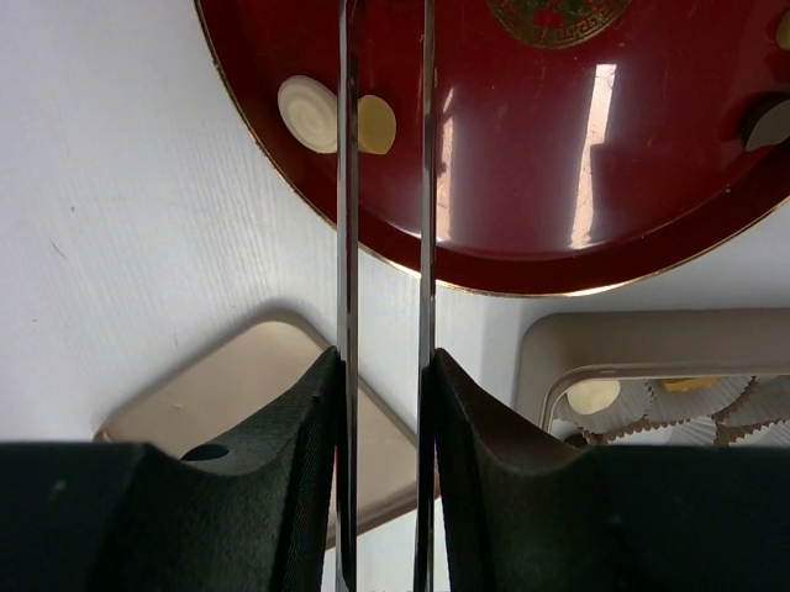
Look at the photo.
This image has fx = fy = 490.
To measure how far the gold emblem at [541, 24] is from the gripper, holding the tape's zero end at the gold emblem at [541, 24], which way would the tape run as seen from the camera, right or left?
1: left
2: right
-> 1
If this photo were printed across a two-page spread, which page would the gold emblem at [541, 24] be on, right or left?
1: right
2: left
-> 1
